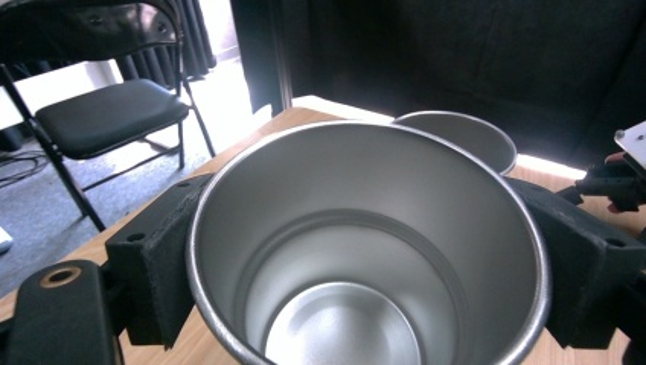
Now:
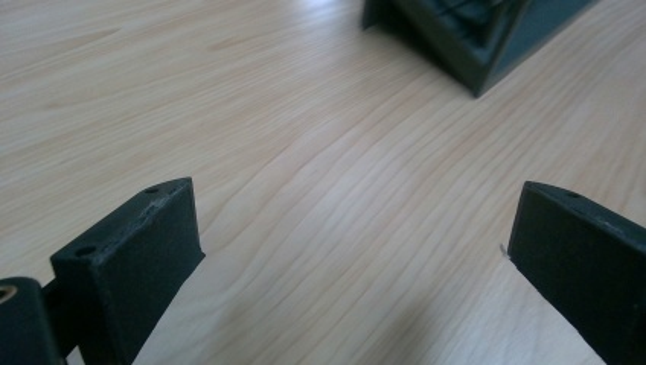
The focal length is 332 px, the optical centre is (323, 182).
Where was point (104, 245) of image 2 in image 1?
on the gripper
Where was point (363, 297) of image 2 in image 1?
out of view
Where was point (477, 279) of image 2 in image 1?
out of view
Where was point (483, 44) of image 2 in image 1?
out of view
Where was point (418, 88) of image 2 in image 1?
out of view
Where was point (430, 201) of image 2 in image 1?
out of view
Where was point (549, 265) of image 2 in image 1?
on the gripper
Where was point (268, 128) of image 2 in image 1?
out of view
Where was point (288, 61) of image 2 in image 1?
out of view
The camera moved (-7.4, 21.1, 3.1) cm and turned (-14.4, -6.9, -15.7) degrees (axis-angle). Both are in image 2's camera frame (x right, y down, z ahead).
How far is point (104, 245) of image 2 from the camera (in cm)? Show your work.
Same point in image 1: it moves with the camera, so can't triangulate
Depth ≈ 5.8 cm
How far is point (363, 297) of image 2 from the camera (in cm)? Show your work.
Same point in image 1: out of view, so can't triangulate
Depth ≈ 12.1 cm
